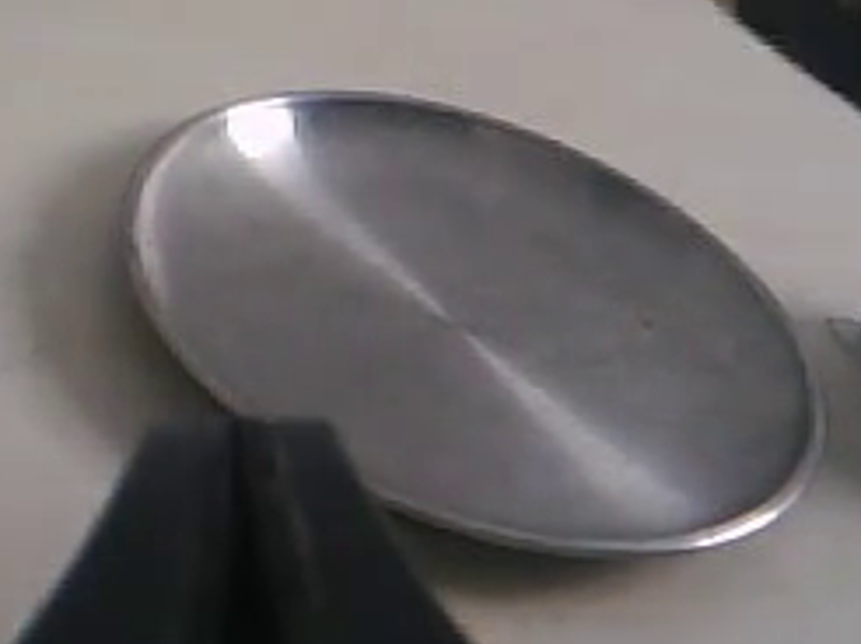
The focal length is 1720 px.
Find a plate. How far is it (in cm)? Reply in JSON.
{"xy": [544, 365], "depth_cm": 48.7}
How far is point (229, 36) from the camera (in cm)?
62.7
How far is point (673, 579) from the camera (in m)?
0.43
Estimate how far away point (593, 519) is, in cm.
42.9
